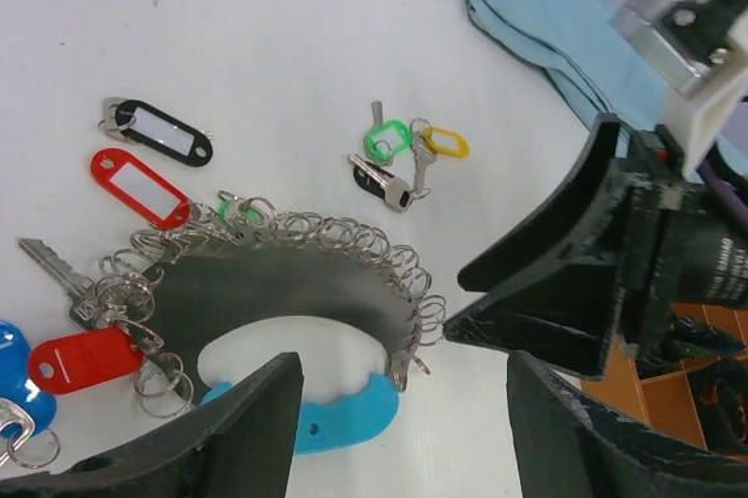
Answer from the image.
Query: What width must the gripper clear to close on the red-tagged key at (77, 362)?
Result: roughly 23 millimeters
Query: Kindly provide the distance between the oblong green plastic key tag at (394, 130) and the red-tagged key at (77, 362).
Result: roughly 257 millimeters
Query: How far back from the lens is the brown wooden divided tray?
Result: roughly 466 millimeters
